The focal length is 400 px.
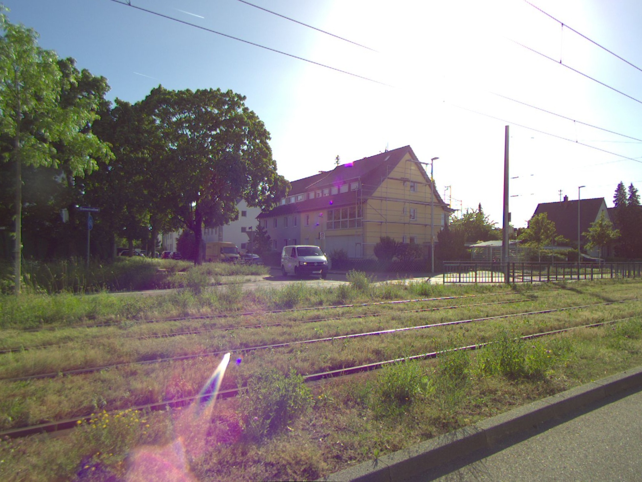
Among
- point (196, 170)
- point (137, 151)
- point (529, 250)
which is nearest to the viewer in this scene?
point (137, 151)

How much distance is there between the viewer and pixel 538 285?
15707 millimetres

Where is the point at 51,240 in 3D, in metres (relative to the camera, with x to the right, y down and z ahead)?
(-16.55, -0.04, 23.51)

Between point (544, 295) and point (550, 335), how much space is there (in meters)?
7.25

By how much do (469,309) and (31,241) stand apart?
2485cm

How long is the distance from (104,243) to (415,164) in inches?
1185

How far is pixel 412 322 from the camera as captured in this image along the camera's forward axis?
309 inches

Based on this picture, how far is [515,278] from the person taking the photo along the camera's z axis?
17809 mm

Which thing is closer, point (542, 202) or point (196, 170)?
point (196, 170)

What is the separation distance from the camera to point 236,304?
9.49 m

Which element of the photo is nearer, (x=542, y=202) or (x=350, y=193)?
(x=350, y=193)

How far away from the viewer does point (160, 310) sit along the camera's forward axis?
857cm

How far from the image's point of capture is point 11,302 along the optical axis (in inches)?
296

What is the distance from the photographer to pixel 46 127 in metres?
7.96

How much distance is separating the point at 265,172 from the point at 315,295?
16.3 meters

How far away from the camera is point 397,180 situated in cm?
3985

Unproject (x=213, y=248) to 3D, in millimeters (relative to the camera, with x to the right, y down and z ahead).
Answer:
(-13112, 824, 47348)

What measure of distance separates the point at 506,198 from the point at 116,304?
103ft

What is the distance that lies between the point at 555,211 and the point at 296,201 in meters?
41.6

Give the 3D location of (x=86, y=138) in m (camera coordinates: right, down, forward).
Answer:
(-5.57, -2.33, 9.14)

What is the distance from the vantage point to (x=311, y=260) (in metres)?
23.1

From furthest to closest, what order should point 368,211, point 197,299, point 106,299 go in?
point 368,211 → point 197,299 → point 106,299

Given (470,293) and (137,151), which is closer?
(470,293)
